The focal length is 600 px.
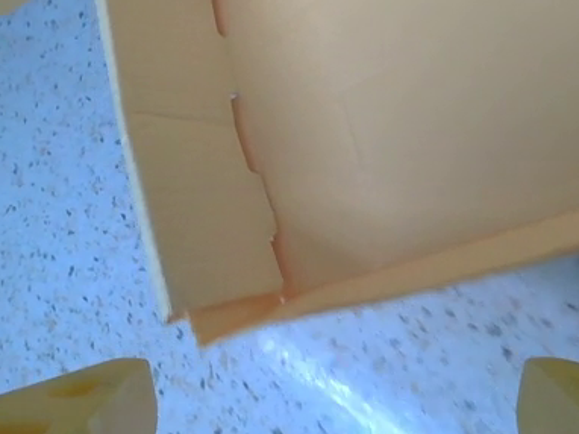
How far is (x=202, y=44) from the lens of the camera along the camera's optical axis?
17.6 centimetres

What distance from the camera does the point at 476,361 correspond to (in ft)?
0.471

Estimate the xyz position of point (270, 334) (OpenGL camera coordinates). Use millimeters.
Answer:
(-5, -34, -178)

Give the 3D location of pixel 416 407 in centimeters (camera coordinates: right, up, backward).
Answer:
(3.2, -4.8, -15.3)

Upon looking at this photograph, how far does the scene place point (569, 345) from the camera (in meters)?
0.131

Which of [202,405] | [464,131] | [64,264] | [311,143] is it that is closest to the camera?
[464,131]

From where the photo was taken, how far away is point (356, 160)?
160 millimetres

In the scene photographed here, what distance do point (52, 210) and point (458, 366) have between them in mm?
167

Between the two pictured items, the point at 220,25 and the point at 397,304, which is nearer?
the point at 397,304

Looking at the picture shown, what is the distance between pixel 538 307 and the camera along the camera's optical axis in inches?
5.30

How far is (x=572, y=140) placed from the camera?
12.9cm

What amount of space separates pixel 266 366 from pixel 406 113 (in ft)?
0.278

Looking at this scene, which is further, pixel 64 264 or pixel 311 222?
pixel 64 264

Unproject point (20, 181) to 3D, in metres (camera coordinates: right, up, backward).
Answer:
(-0.110, 0.015, -0.250)

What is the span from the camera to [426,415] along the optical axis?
151 mm

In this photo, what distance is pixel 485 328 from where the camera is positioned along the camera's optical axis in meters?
0.142

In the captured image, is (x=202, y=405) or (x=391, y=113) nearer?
(x=391, y=113)

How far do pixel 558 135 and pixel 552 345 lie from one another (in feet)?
0.156

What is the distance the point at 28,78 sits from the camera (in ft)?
0.807

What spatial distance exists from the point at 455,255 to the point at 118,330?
12.7 centimetres

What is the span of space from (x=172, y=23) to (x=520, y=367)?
129 mm

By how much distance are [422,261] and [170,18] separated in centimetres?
9.8

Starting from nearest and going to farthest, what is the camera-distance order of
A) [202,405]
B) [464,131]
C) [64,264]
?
[464,131] → [202,405] → [64,264]
